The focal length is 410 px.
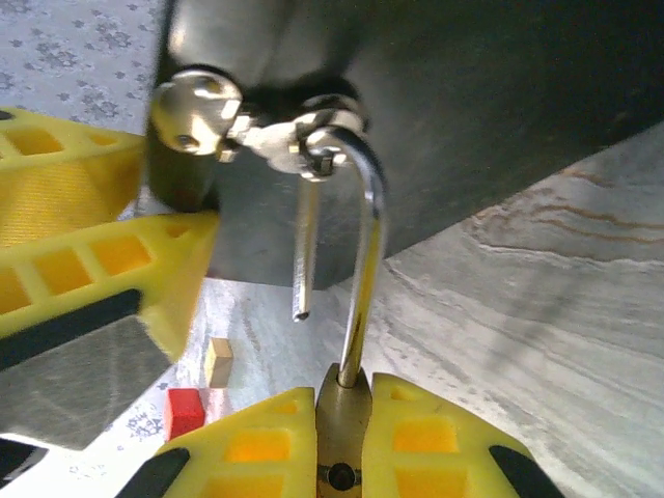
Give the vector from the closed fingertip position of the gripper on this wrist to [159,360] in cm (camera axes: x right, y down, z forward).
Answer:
(-4.3, -0.9, 0.4)

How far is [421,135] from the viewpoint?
74 mm

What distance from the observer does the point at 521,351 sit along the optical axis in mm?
94

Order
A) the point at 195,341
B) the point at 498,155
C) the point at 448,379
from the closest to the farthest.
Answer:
the point at 498,155 < the point at 448,379 < the point at 195,341

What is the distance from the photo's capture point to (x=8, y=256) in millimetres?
77

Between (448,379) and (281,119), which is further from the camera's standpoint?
(448,379)

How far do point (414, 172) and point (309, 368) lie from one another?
0.426 ft

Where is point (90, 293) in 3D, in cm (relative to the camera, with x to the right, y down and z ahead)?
(-4.7, 0.9, 7.9)

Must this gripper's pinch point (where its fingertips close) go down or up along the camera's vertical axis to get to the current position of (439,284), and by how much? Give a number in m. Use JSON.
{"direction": "up", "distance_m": 0.025}

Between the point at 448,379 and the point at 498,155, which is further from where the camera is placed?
the point at 448,379

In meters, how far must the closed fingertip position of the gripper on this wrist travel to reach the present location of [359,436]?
0.026

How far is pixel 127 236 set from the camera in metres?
0.091

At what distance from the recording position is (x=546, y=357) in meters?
0.089

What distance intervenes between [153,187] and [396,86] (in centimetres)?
6.6

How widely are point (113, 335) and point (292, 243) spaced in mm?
68

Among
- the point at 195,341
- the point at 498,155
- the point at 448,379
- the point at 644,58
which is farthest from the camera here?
the point at 195,341

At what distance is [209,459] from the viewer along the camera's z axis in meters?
0.061

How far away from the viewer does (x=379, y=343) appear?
14.6 cm

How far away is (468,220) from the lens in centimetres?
11.6

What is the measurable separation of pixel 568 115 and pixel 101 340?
0.319ft

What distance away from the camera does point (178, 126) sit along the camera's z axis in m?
0.069

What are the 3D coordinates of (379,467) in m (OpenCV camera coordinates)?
(0.007, 0.032, 0.058)

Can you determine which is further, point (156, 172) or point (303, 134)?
point (156, 172)

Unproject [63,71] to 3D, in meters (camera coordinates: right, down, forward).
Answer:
(-0.394, -0.261, 0.586)

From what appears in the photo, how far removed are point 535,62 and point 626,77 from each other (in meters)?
0.017

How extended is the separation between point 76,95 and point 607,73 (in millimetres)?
703

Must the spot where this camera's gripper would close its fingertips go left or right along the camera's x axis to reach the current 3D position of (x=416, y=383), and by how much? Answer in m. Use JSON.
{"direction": "right", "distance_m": 0.025}
